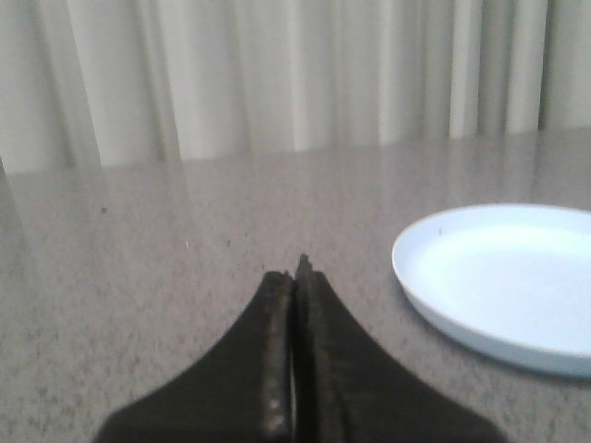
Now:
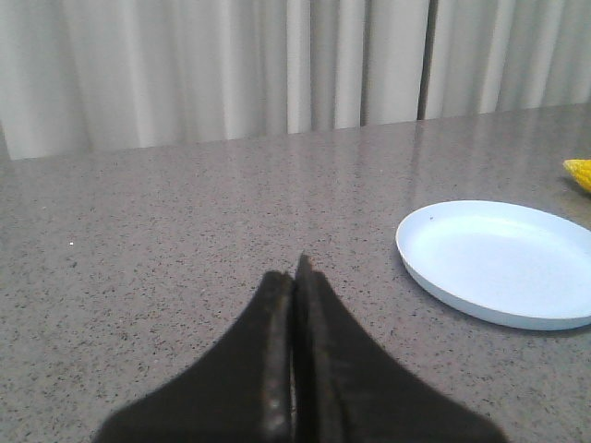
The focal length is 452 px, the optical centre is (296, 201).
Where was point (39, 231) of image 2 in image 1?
[199, 214]
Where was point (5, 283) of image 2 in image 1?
[165, 252]
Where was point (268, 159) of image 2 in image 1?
[426, 162]
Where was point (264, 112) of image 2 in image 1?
[422, 118]
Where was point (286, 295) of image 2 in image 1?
on the gripper
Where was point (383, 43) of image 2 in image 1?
[569, 38]
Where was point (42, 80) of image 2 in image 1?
[214, 88]
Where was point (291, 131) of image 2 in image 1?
[452, 139]
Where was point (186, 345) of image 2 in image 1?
hidden
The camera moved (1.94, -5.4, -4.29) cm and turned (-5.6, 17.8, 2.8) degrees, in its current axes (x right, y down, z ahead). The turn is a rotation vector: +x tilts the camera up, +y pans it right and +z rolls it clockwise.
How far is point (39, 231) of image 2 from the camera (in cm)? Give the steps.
In image 1: (199, 214)
Lens distortion: small
Without the rotation = (199, 214) rotated by (5.6, -17.8, -2.8) degrees = (35, 177)
Parallax in y = 177 - 231 = -54 px
Pixels from centre = 177 - 201 = -24 px
Depth = (focal length · move down - pixels from centre · move ahead) / parallax = (452 · (-5.4) - (-24) · (-4.29)) / (-54) = (-2440.8 - 102.96) / (-54) = -2543.76 / (-54) = 47.1 cm
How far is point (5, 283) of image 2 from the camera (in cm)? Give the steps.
In image 1: (165, 252)
Lens distortion: small
Without the rotation = (165, 252) rotated by (5.6, -17.8, -2.8) degrees = (-5, 223)
Parallax in y = 223 - 283 = -60 px
Pixels from centre = 223 - 201 = 22 px
Depth = (focal length · move down - pixels from centre · move ahead) / parallax = (452 · (-5.4) - 22 · (-4.29)) / (-60) = (-2440.8 - (-94.38)) / (-60) = -2346.42 / (-60) = 39.1 cm
